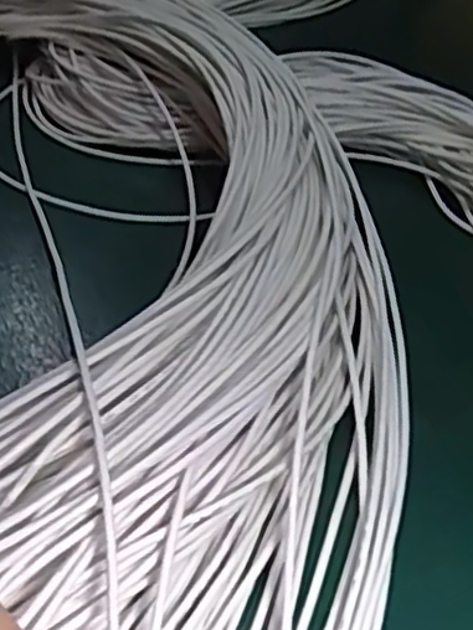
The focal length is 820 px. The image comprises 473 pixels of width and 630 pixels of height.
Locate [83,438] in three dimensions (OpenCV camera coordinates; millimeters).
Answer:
(-53, 43, 288)

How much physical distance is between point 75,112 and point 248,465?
1.013ft

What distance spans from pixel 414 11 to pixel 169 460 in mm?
638

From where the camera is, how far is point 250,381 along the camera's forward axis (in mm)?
311

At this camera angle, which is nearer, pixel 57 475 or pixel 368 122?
pixel 57 475

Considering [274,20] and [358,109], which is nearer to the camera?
[358,109]

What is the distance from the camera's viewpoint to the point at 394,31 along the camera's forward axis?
78.8cm

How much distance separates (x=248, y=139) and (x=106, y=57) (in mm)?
172

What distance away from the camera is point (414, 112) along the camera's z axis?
1.629ft

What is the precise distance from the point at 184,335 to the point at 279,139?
0.438 ft

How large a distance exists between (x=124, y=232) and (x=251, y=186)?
0.102 m

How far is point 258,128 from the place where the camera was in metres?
0.405

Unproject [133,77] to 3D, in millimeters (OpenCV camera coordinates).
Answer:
(-64, -149, 512)

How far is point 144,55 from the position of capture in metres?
0.497

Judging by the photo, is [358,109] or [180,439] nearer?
[180,439]

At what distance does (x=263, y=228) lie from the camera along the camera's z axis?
0.358 meters

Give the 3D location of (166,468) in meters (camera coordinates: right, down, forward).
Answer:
(-0.023, 0.052, 0.281)

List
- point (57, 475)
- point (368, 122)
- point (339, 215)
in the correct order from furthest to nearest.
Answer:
point (368, 122) → point (339, 215) → point (57, 475)

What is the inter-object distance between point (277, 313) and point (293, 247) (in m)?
0.039

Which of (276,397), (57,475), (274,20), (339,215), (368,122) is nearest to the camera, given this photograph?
(57,475)

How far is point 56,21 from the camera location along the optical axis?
1.776 feet

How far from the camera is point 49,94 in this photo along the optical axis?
1.748 feet

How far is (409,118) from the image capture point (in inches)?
19.57
